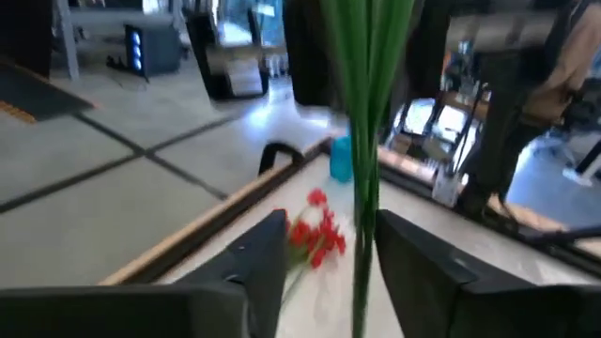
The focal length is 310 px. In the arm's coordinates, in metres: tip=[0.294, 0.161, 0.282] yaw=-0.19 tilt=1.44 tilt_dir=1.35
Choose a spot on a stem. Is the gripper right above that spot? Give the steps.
Stem: pixel (369, 187)
Spot straight below the gripper: (331, 224)
Error right in the image ≈ 0.007 m
Error up in the image ≈ -0.002 m
Image right, in the arm's axes = (cos(yaw), sin(yaw)) = (cos(-0.19), sin(-0.19)) = (0.982, -0.189)
Image up, in the arm's axes = (-sin(yaw), cos(yaw)) = (0.189, 0.982)
Move = error right × image right + error up × image up = 0.007 × (0.982, -0.189) + (-0.002) × (0.189, 0.982) = (0.006, -0.003) m
New position = tip + move = (0.294, 0.161) + (0.006, -0.003) = (0.300, 0.158) m
Distance to move = √(0.006² + (-0.003)²) = 0.007 m
Lined up (within 0.02 m)? 0.007 < 0.02, so yes
